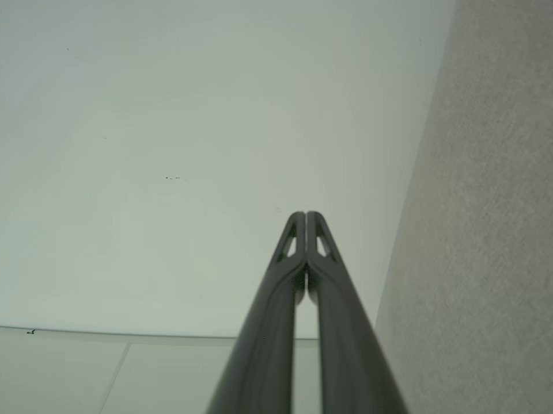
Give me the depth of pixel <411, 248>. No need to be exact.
39 cm
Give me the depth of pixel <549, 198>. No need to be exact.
15 cm
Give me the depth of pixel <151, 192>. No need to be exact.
75 cm
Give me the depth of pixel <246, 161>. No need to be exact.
66 cm
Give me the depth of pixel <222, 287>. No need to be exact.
95 cm
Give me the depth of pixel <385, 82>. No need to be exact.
51 cm
